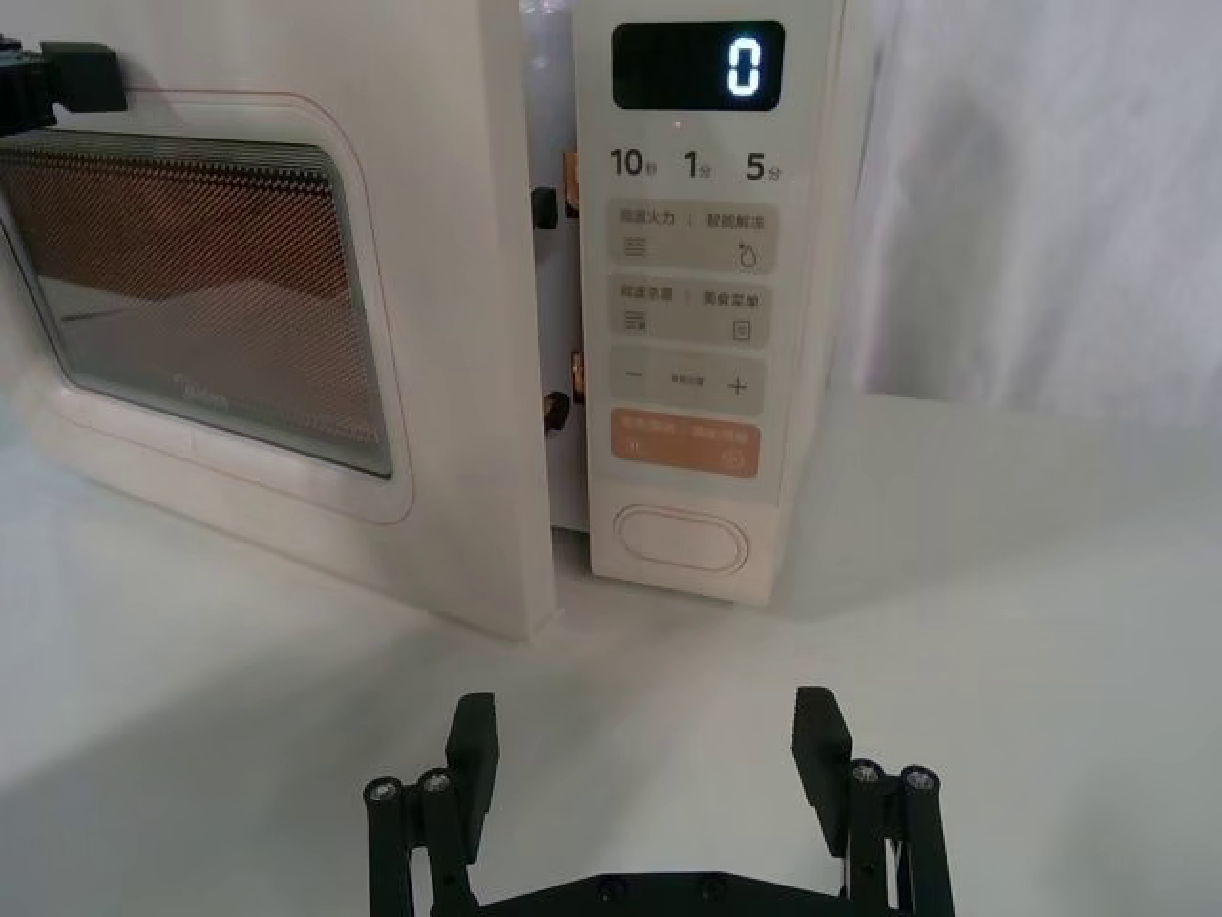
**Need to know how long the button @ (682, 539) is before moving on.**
55 millimeters

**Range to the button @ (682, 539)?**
315 millimeters

